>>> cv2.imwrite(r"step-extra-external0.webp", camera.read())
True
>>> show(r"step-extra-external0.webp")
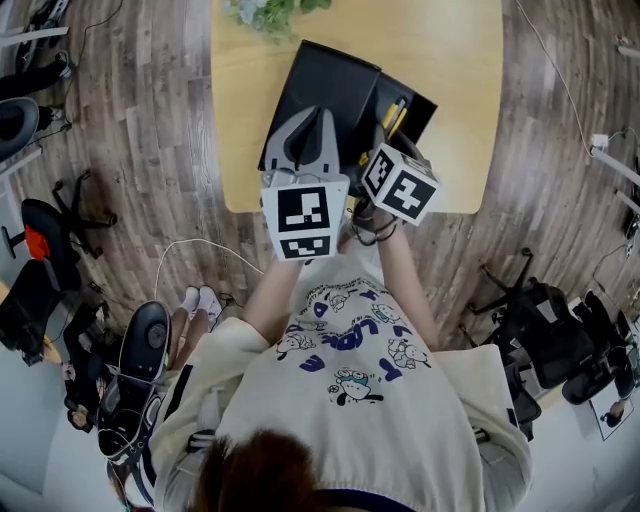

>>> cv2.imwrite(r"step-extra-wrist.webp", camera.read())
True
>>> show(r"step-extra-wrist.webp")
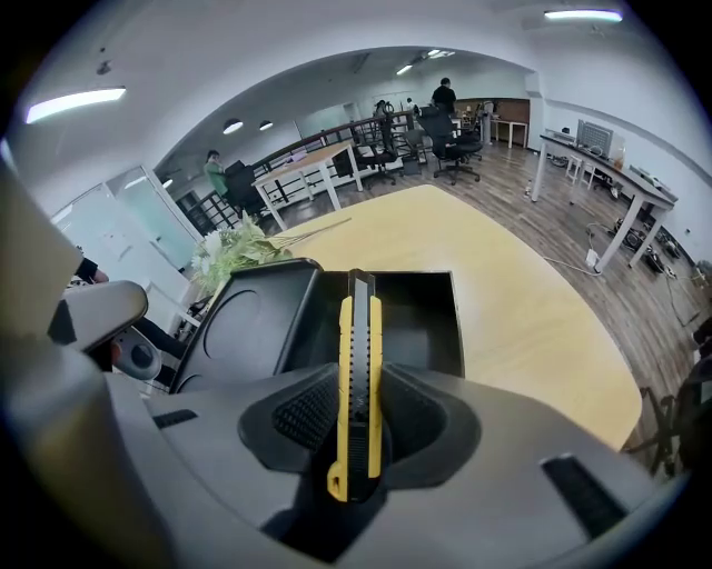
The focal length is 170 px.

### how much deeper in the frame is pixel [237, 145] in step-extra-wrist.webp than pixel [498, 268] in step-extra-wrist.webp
328.3 cm.

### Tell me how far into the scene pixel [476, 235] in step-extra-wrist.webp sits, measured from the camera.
23.1 cm.

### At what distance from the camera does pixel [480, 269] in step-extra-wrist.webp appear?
19.1 cm.

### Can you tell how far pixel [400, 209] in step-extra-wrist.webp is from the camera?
33.3 cm.

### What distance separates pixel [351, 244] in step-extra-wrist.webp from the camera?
29.4 cm.

